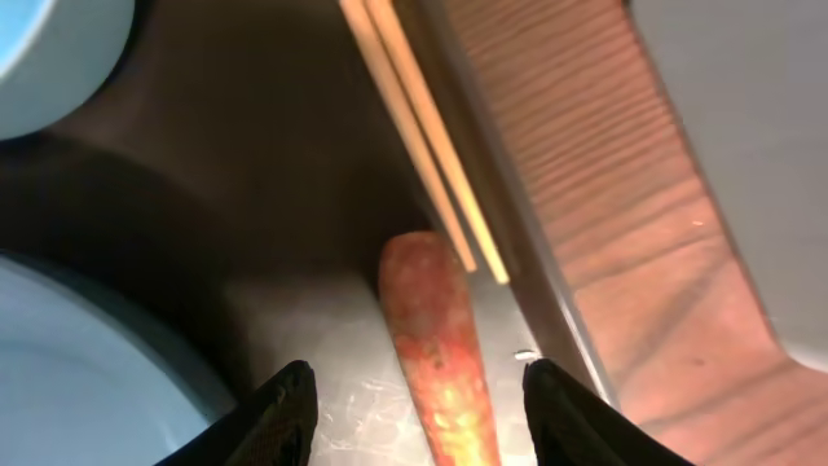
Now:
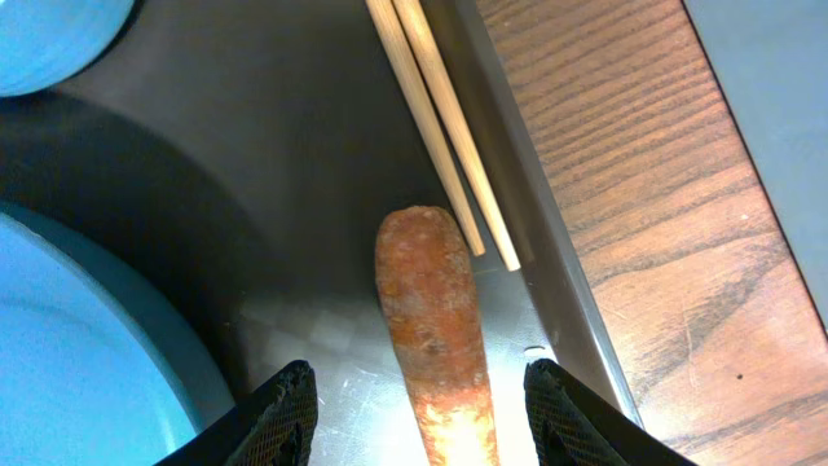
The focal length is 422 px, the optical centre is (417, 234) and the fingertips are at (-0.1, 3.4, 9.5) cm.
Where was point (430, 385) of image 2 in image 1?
[437, 396]
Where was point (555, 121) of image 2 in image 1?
[532, 144]
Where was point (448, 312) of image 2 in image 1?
[451, 329]
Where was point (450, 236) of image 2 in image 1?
[449, 259]
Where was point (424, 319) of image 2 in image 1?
[430, 336]
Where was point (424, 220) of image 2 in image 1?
[426, 246]
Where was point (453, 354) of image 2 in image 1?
[457, 366]
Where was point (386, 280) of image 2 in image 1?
[392, 302]
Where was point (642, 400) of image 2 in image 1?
[619, 391]
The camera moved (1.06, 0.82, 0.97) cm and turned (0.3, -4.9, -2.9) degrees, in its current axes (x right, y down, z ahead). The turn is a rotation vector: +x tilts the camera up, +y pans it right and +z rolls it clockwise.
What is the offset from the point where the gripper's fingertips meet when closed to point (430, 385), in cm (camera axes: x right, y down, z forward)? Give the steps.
Same point in image 1: (437, 396)
Lens distortion: small
Corrected for the turn = (437, 396) rotated by (-0.3, 4.9, 2.9) degrees = (465, 401)
Parallax in x = 465 - 430 = 35 px
Pixels from centre = 465 - 417 = 48 px
Depth = (focal length * move right - pixels from centre * move ahead) / parallax = (422 * 1.06 - 48 * 0.97) / 35 = (447.32 - 46.56) / 35 = 400.76 / 35 = 11.5 cm
Right of the camera = (x - centre x) * depth / focal length = (430 - 417) * 11.5 / 422 = 0.4 cm
Down from the camera = (y - centre y) * depth / focal length = (385 - 234) * 11.5 / 422 = 4.1 cm
From the fingertips = (right, down, depth) - fingertips = (0.4, 4.1, 11.5) - (-0.1, 3.4, 9.5) = (0.5, 0.7, 2.0) cm
Between the fingers? maybe
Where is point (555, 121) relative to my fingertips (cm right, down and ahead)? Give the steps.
Same point in image 1: (532, 144)
Lens distortion: small
Corrected for the turn = (532, 144) rotated by (-0.3, 4.9, 2.9) degrees = (576, 151)
Parallax in y = 151 - 121 = 30 px
Pixels from centre = 151 - 234 = -83 px
Depth = (focal length * move down - pixels from centre * move ahead) / parallax = (422 * 0.82 - (-83) * 0.97) / 30 = (346.04 - (-80.51)) / 30 = 426.55 / 30 = 14.2 cm
Right of the camera = (x - centre x) * depth / focal length = (555 - 417) * 14.2 / 422 = 4.6 cm
Down from the camera = (y - centre y) * depth / focal length = (121 - 234) * 14.2 / 422 = -3.8 cm
From the fingertips = (right, down, depth) - fingertips = (4.6, -3.8, 14.2) - (-0.1, 3.4, 9.5) = (4.7, -7.2, 4.7) cm
Between the fingers? no
